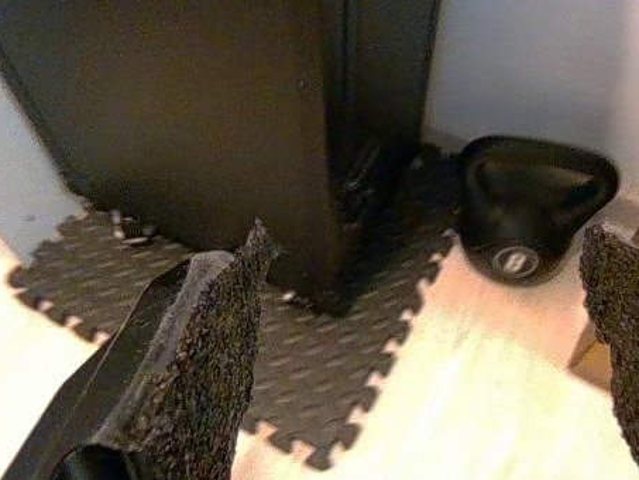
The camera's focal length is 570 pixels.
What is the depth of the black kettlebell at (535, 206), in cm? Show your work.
Actual span ≈ 21.8 cm
Endpoints: (530, 283), (541, 142)
Span in the image = √((541 - 530)² + (283 - 142)²) = 141 px
Depth = focal length × actual span / span in the image = 570 × 21.8 / 141 = 88.1 cm
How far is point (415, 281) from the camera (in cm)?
87.9
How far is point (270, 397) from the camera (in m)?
0.753
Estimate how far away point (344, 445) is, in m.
0.735
